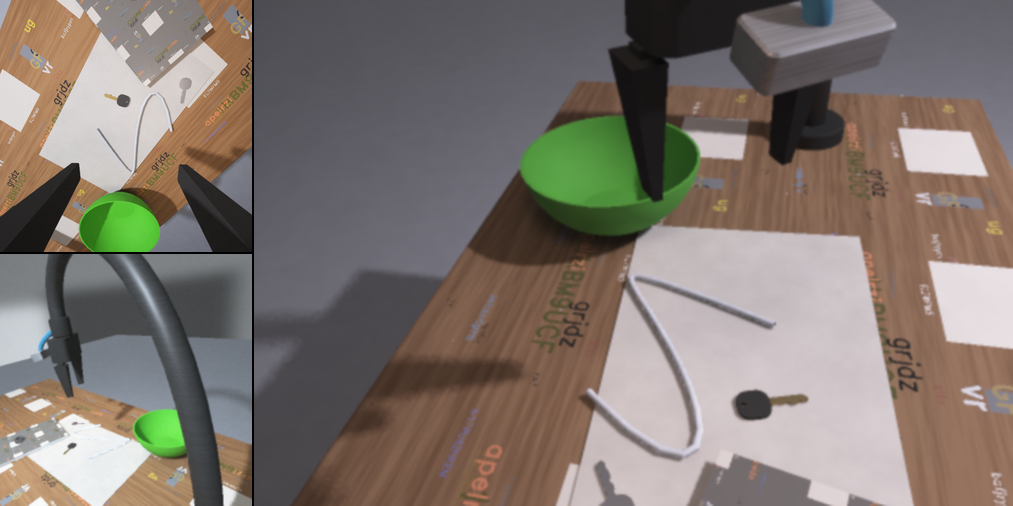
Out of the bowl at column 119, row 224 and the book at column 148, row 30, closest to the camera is the book.
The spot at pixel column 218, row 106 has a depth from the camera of 0.285 m.
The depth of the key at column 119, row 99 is 0.280 m.
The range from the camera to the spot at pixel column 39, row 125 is 0.307 m.
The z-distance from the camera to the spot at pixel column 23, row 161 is 0.336 m.
